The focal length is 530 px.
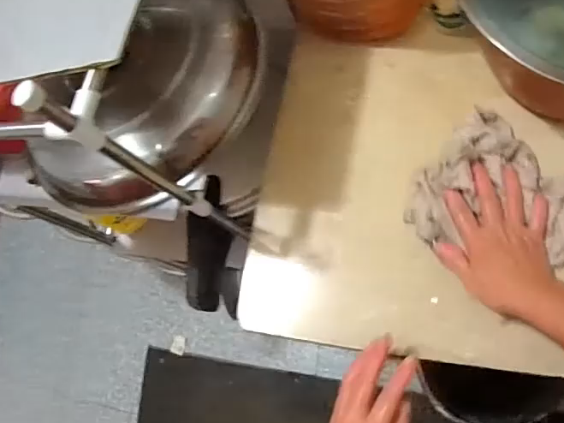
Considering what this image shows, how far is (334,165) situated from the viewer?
0.568m

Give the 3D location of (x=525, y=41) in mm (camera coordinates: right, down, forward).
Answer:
(266, -202, 527)

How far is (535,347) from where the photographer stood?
17.45 inches

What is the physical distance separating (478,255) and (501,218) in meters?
0.047

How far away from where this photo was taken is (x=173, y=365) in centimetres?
135.3

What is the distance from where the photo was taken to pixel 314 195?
0.565 meters

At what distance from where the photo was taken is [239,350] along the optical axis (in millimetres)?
1298

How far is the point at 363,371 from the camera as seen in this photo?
0.436 m

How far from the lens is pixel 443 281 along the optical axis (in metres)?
0.500

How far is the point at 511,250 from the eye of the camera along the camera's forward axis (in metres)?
0.452

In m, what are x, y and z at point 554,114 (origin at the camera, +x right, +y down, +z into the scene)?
(0.278, -0.110, 0.490)

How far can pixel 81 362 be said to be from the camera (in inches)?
56.57

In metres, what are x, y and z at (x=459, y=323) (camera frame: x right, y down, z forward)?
(0.171, 0.106, 0.478)
